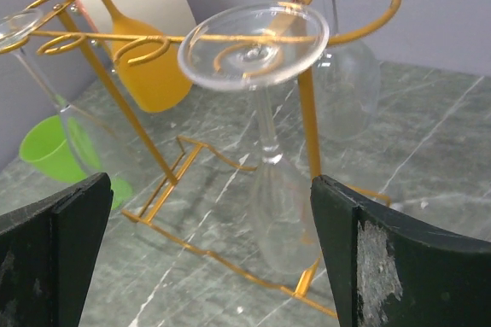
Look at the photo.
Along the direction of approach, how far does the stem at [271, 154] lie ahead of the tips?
Around 45 millimetres to go.
